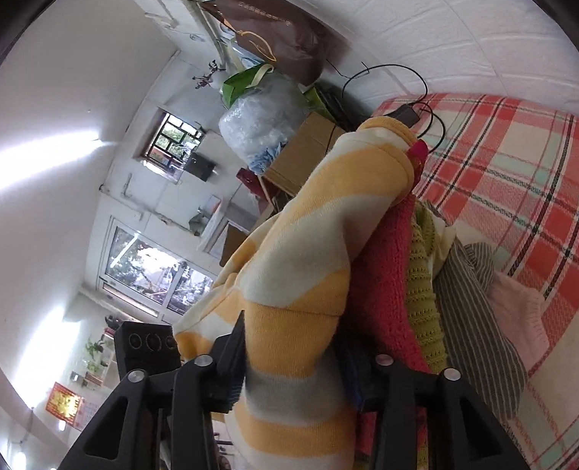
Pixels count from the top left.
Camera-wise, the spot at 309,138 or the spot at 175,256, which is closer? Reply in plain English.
Checking the spot at 309,138 against the spot at 175,256, the one with less depth is the spot at 309,138.

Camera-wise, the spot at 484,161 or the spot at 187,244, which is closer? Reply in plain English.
Checking the spot at 484,161 against the spot at 187,244, the one with less depth is the spot at 484,161.

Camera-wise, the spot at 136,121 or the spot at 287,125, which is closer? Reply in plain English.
Checking the spot at 136,121 against the spot at 287,125, the one with less depth is the spot at 287,125.

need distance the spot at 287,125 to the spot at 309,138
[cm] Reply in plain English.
The actual distance between the spot at 287,125 and the spot at 309,138 is close to 12 centimeters.

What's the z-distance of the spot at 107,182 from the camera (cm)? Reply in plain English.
The image puts the spot at 107,182 at a depth of 173 centimeters.

